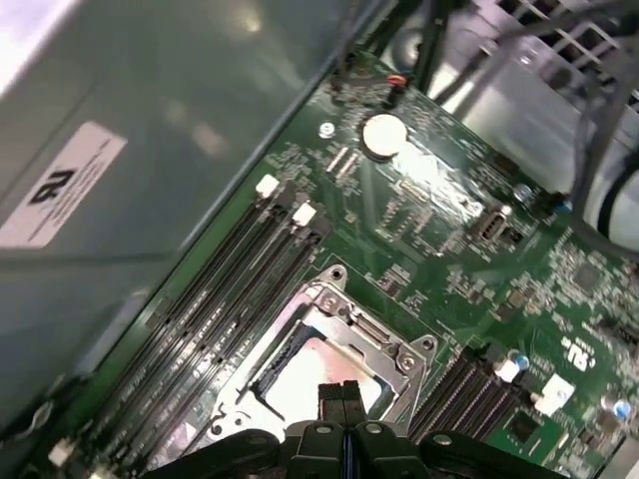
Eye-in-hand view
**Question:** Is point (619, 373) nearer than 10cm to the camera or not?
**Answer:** No.

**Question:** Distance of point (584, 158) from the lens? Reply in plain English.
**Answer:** 15.0cm from the camera.

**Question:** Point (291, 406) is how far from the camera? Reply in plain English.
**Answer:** Around 18.2cm.

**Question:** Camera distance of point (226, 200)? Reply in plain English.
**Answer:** Looks like 18.7cm.

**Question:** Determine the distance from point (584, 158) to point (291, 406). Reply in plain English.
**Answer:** Straight line: 16.0cm.

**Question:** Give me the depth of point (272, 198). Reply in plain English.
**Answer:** That's 18.1cm.

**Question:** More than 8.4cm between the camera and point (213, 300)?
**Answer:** Yes.

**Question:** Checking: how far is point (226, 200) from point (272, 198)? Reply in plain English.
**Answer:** roughly 2.3cm

